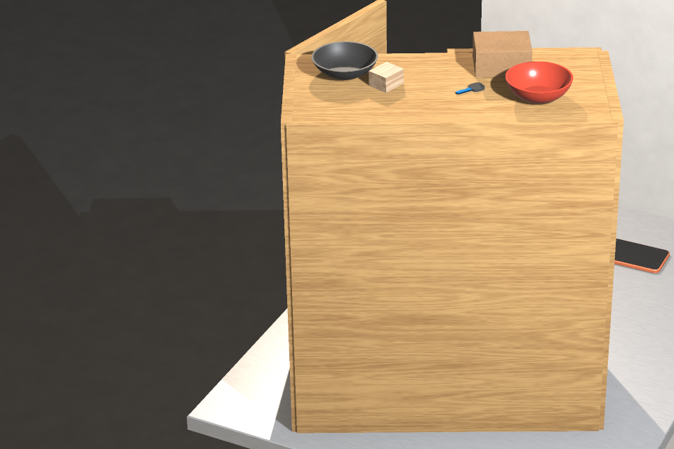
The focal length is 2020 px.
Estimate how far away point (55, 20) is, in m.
6.432
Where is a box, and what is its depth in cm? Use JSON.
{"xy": [500, 52], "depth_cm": 304.9}
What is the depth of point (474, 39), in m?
3.086
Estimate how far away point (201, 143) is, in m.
5.742
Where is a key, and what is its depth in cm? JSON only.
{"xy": [472, 88], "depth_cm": 303.7}
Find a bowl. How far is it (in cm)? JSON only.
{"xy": [538, 81], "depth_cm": 304.1}
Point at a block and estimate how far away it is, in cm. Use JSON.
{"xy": [386, 77], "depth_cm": 302.4}
